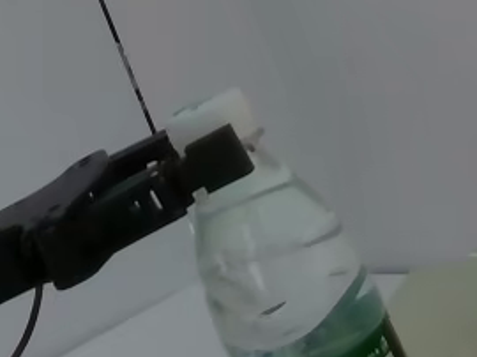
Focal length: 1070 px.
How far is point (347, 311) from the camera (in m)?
0.373
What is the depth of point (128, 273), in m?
0.955
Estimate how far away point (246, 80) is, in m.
0.864
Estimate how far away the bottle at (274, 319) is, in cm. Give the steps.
Actual size ~ 5.8 cm
Endpoints: (223, 344), (368, 275)
Size in pixels = sqrt((368 - 223)**2 + (344 - 275)**2) = 161 px
Distance = focal length * actual size / size in pixels = 1070 * 5.8 / 161 = 38.5 cm
